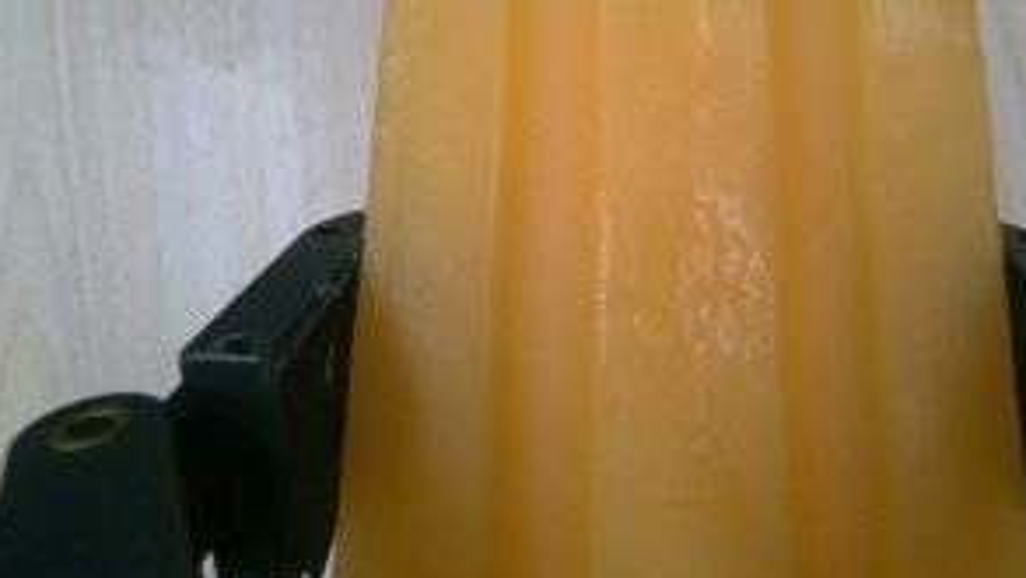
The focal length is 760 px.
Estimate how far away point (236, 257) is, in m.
0.217
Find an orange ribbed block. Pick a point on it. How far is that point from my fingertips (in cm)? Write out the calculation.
Where the fingertips would meet: at (650, 254), depth ≈ 11.2 cm
Orange ribbed block: at (681, 397), depth ≈ 7.6 cm
Ahead = object depth − fingertip depth = 7.6 − 11.2 = -3.6 cm
Right of the fingertips ≈ 0.0 cm
Down from the fingertips ≈ 1.2 cm
Total distance = √(ahead² + right² + down²) = √((-3.6)² + 0.0² + 1.2²) = 3.8 cm
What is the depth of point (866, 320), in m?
0.078
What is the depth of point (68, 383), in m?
0.208
